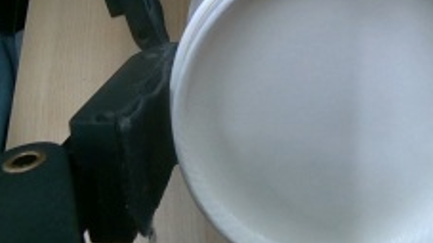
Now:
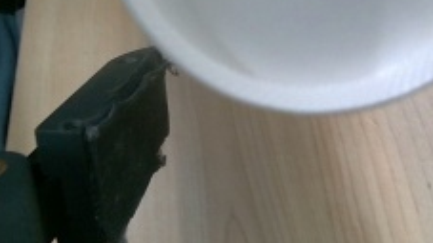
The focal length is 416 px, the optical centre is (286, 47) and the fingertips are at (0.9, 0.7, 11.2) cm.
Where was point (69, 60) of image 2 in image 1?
[67, 87]
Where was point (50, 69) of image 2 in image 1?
[48, 96]
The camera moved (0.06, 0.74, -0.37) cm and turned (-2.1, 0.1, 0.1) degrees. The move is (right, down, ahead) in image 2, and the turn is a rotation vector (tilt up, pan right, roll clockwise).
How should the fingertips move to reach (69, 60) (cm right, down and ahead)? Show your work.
Match in image 1: (67, 87)
Lens distortion: small, but the point shifts too little to triangulate reliably
Depth by eye ≈ 26.4 cm
Right of the camera = (x - centre x) * depth / focal length = (69 - 286) * 26.4 / 416 = -13.8 cm
Down from the camera = (y - centre y) * depth / focal length = (60 - 47) * 26.4 / 416 = 0.8 cm
From the fingertips = (right, down, depth) - fingertips = (-13.8, 0.8, 26.4) - (0.9, 0.7, 11.2) = (-14.7, 0.1, 15.2) cm
Would the fingertips close on that exact spot? no
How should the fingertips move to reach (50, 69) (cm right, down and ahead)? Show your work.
Match in image 1: (48, 96)
Lens distortion: small
Without the rotation = (48, 96) rotated by (2.1, -0.1, -0.1) degrees = (48, 81)
Parallax in y = 81 - 69 = 12 px
Pixels from centre = 81 - 47 = 34 px
Depth = (focal length * move down - pixels from centre * move ahead) / parallax = (416 * 0.74 - 34 * (-0.37)) / 12 = (307.84 - (-12.58)) / 12 = 320.42 / 12 = 26.7 cm
Right of the camera ≈ -15.3 cm
Down from the camera ≈ 1.5 cm
From the fingertips = (right, down, depth) - fingertips = (-15.3, 1.5, 26.7) - (0.9, 0.7, 11.2) = (-16.2, 0.8, 15.5) cm
Would the fingertips close on that exact spot? no
